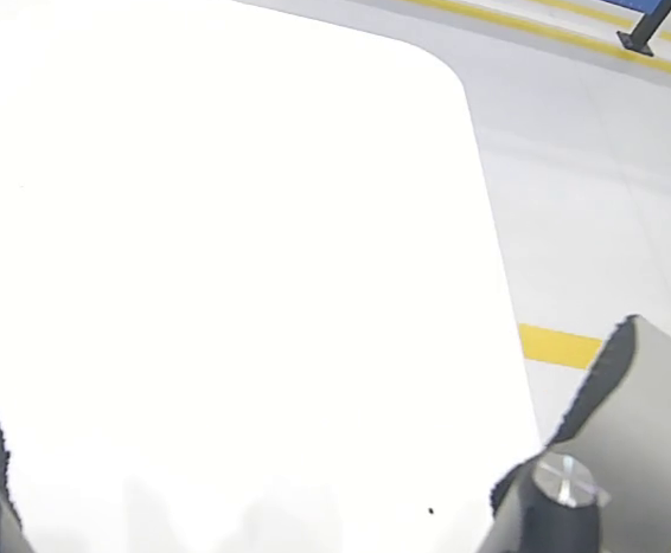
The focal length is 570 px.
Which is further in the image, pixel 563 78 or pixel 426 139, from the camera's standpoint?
pixel 563 78

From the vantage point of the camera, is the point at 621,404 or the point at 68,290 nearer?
the point at 621,404

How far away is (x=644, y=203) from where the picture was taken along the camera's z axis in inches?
71.38

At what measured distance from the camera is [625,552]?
0.090 m

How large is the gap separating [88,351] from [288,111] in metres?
0.206

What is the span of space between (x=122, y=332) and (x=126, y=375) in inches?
0.84

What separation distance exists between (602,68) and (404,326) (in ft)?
7.880

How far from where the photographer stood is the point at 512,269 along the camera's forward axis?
1.476m

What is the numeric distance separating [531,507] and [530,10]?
2.730 metres

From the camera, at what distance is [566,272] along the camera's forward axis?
151.7 centimetres

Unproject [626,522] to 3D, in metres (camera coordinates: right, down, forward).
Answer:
(0.045, 0.038, 0.089)

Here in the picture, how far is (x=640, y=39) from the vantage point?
2.525m

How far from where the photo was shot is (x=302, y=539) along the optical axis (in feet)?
0.658

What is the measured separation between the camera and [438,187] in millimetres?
354

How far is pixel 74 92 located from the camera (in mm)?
320

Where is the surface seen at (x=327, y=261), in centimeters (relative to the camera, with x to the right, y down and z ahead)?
(-0.4, -0.7, 29.2)

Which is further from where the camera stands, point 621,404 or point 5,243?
point 5,243

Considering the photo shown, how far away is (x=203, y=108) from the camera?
342mm

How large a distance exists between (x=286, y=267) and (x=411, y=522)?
0.427ft

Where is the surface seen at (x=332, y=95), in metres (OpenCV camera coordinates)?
(-0.002, -0.118, 0.386)

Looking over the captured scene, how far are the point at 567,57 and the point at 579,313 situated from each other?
1288 millimetres

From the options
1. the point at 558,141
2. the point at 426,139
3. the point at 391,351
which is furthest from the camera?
the point at 558,141

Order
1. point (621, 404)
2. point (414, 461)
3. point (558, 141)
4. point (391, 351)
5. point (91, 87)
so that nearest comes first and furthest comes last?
1. point (621, 404)
2. point (414, 461)
3. point (391, 351)
4. point (91, 87)
5. point (558, 141)
